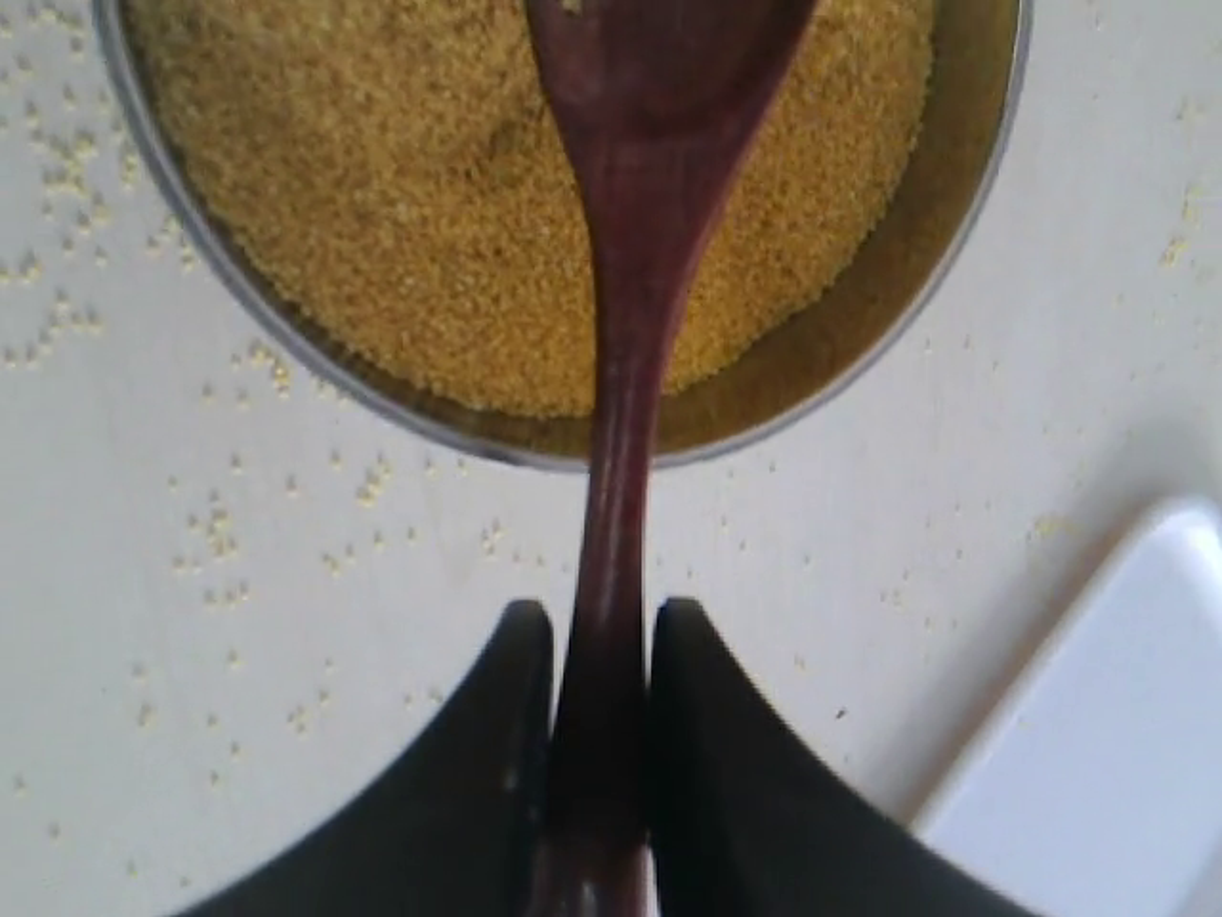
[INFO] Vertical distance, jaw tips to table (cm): 8.8
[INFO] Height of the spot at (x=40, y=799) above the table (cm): 0.0
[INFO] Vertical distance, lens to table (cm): 18.6
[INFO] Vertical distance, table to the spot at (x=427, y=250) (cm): 4.7
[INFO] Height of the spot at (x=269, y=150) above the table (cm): 4.9
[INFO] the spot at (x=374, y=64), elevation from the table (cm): 4.7
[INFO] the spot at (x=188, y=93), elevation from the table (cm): 5.2
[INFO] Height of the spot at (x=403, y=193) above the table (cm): 4.7
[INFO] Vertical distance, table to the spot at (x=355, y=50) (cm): 4.8
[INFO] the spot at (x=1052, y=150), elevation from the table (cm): 0.0
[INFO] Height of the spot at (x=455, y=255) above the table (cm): 4.6
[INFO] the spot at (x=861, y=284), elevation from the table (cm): 5.5
